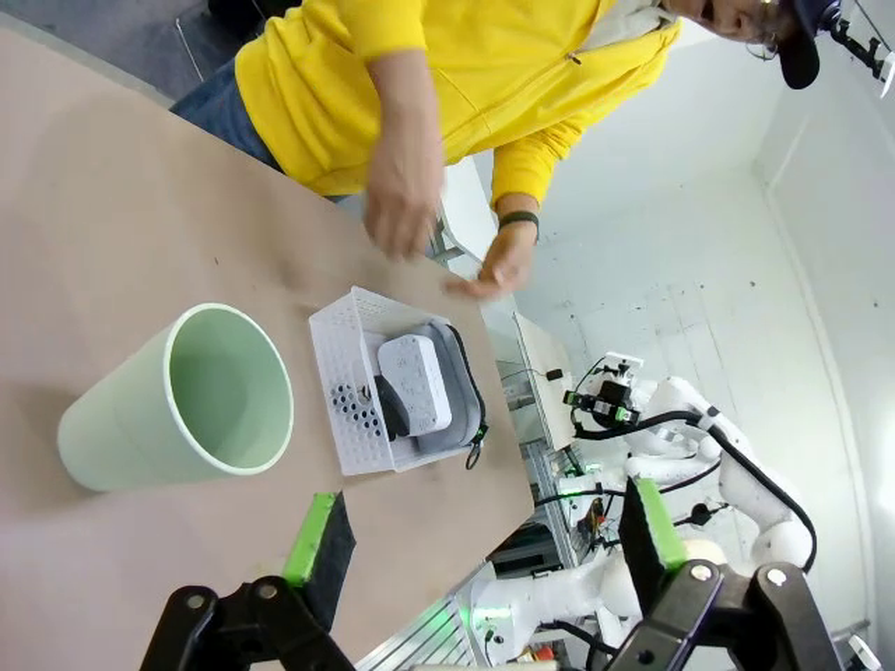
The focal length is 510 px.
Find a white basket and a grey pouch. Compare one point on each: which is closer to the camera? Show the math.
White basket: pixel (350, 329), depth ≈ 55.1 cm
Grey pouch: pixel (467, 429), depth ≈ 70.1 cm
Compare the depths: 55.1 < 70.1
Answer: white basket
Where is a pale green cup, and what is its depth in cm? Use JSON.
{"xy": [193, 408], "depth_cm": 29.3}
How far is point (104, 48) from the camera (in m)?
1.25
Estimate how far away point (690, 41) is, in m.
1.96
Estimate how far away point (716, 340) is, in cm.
323.2
